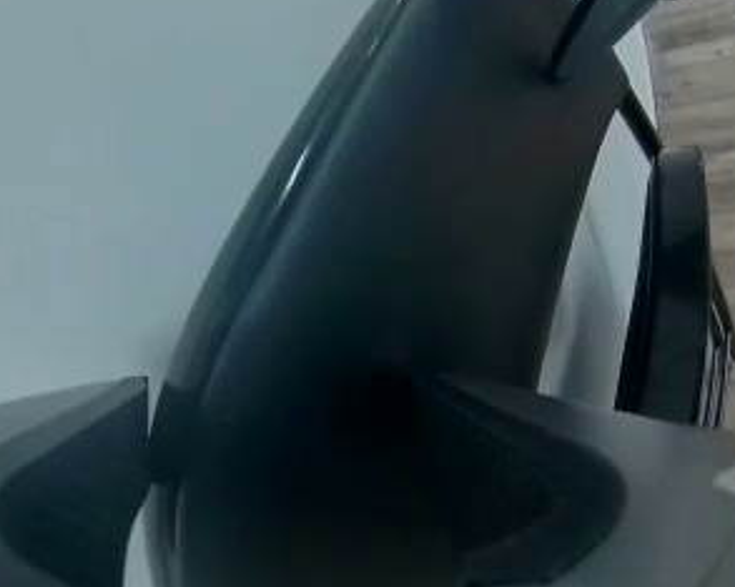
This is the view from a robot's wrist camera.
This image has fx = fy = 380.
The z-distance from the camera to point (51,131) is 8.5 cm.
The estimated distance from point (121,101) to point (18,287) is 7.0 cm.
From point (6,222) to point (71,327) it is 3.9 cm.
